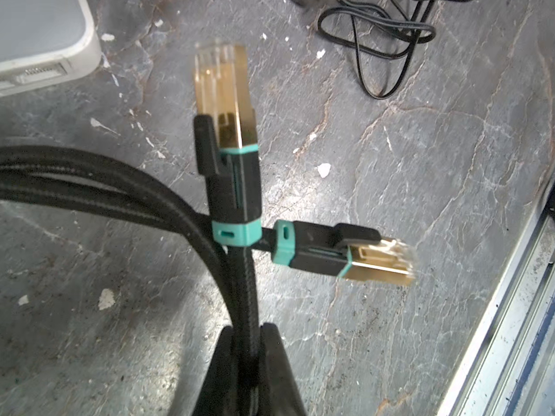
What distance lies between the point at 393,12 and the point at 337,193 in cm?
10.4

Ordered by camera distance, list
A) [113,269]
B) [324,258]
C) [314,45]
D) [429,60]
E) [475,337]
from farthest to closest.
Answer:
[475,337] > [429,60] > [314,45] > [113,269] > [324,258]

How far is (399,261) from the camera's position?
0.09 meters

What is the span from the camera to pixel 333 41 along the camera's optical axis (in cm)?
15.0

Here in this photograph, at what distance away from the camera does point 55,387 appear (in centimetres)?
11.0

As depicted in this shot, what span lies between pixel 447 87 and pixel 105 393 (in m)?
0.23

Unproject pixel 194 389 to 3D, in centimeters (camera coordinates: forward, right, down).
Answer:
(13.5, -3.7, 7.4)

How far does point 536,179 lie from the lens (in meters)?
0.24

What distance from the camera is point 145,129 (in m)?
0.12

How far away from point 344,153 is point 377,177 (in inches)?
0.99

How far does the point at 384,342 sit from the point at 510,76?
19.2cm

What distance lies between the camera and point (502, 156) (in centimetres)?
21.8

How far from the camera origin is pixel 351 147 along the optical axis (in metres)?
0.16

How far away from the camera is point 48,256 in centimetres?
10.5

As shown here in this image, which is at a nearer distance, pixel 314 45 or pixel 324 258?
pixel 324 258

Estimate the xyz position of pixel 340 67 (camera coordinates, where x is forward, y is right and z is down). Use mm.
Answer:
(155, 33, -70)

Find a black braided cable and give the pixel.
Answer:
[243, 284]

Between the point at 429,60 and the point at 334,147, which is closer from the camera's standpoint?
the point at 334,147
